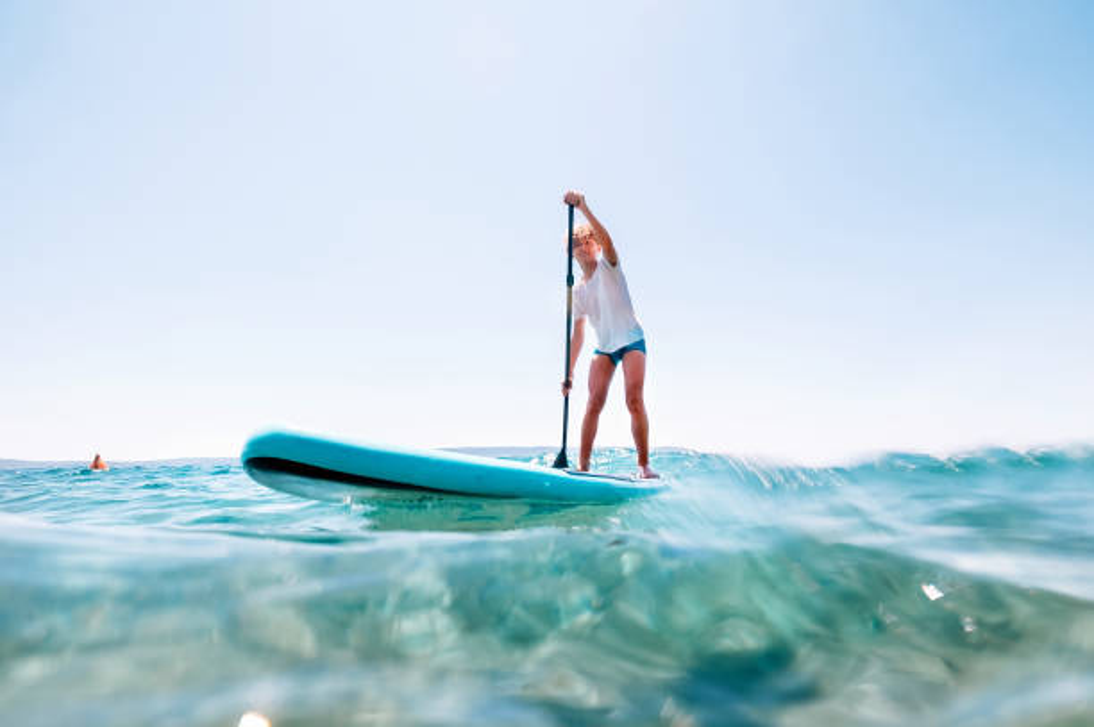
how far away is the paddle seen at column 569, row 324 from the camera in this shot 410.2 cm
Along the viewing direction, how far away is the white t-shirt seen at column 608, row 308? 386.7 cm
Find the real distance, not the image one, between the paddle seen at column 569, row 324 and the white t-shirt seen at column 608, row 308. 34.3 cm
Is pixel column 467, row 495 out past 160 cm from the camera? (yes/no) yes
